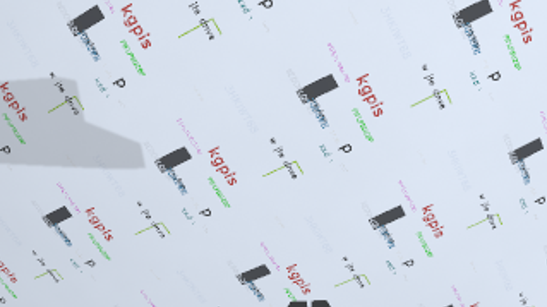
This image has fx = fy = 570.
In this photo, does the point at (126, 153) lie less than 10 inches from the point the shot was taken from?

Yes.

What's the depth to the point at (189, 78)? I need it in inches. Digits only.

6.9

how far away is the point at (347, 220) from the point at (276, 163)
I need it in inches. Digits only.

1.3

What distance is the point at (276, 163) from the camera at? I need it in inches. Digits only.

7.4

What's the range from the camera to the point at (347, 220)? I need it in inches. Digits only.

7.8

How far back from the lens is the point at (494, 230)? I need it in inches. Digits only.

7.8

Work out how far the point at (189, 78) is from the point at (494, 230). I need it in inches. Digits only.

4.8

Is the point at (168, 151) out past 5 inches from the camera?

Yes.

